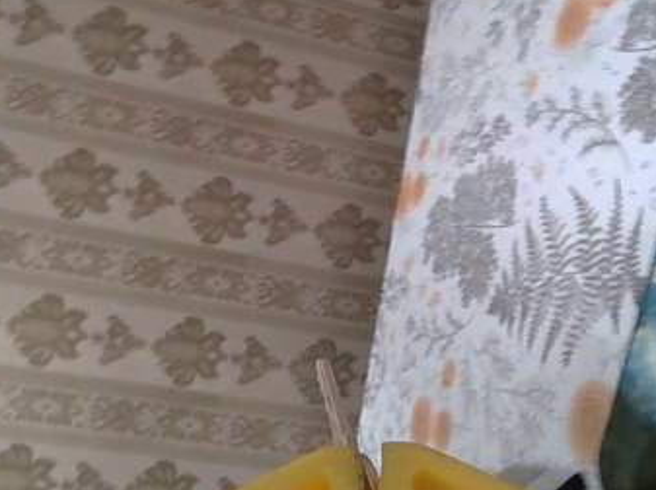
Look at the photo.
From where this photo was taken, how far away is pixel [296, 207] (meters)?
approx. 0.784 meters

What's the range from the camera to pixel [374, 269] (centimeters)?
approx. 80.4 centimeters

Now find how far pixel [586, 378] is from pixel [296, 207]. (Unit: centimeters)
approx. 45.2 centimeters

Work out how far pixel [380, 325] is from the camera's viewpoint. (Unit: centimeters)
approx. 70.2 centimeters

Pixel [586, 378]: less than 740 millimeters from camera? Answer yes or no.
yes

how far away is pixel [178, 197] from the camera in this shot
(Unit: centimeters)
approx. 75.7 centimeters

